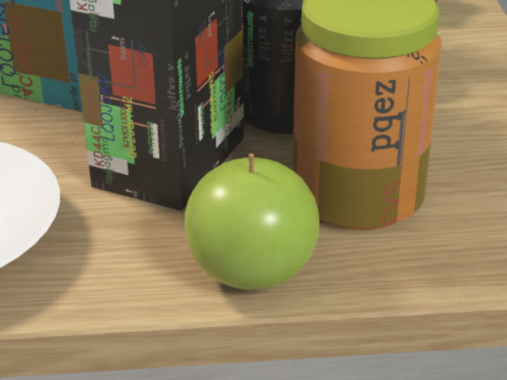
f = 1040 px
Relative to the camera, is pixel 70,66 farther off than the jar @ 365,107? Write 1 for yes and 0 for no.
1
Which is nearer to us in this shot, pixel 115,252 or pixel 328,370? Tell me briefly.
Pixel 115,252, I think.
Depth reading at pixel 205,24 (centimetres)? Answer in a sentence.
Pixel 205,24 sits about 57.2 cm away.
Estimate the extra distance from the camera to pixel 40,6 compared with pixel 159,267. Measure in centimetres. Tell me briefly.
About 10.1 cm.
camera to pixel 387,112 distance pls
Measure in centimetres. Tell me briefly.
Close to 53.6 cm.
